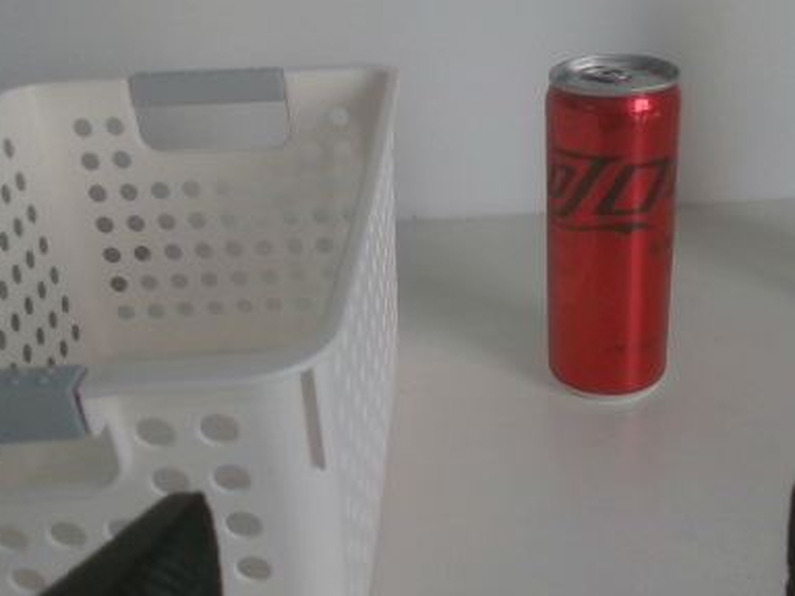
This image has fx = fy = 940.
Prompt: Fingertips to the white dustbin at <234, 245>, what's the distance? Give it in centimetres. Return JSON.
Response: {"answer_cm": 38.4}

